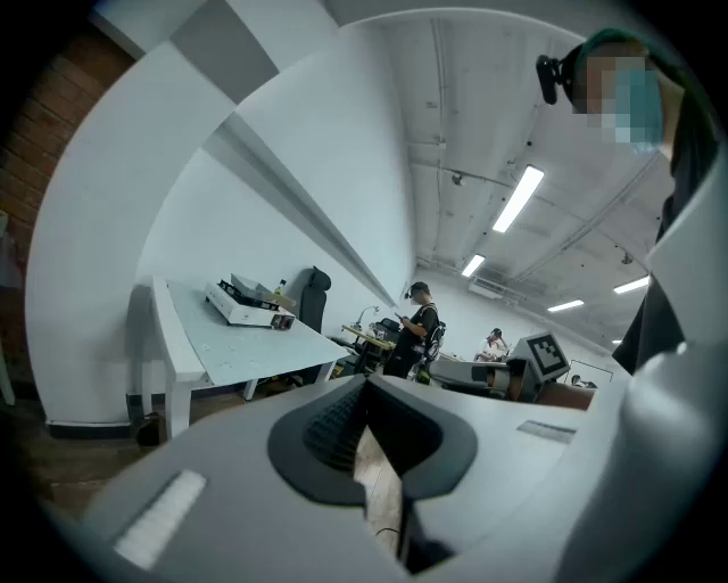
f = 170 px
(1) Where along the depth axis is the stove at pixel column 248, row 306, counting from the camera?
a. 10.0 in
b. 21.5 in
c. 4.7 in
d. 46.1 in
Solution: b. 21.5 in
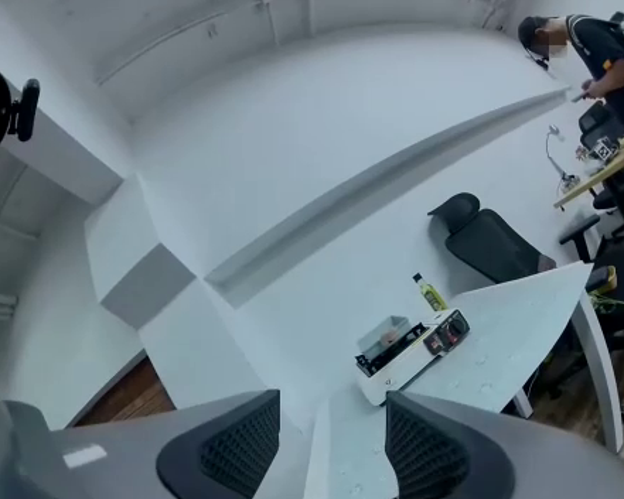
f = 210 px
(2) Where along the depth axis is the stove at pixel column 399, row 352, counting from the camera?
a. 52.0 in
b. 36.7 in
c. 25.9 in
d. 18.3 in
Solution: d. 18.3 in
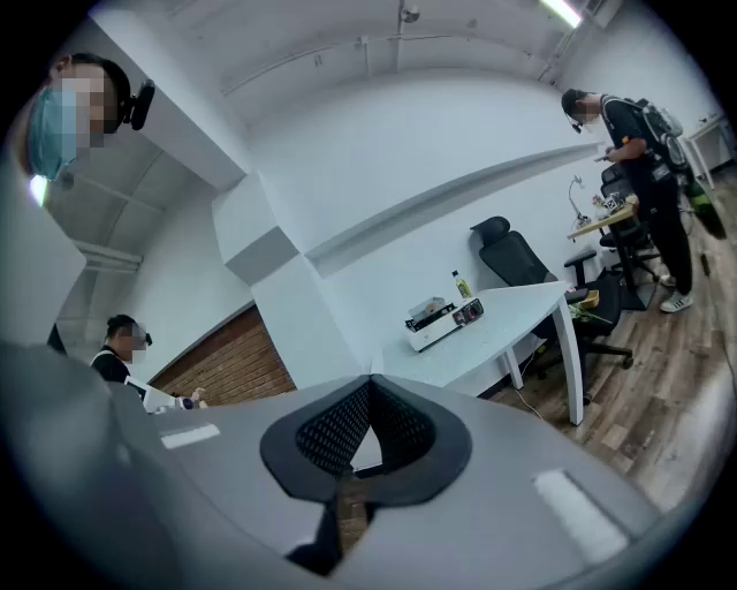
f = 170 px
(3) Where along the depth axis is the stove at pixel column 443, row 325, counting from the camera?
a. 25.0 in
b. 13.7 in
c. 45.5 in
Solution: a. 25.0 in
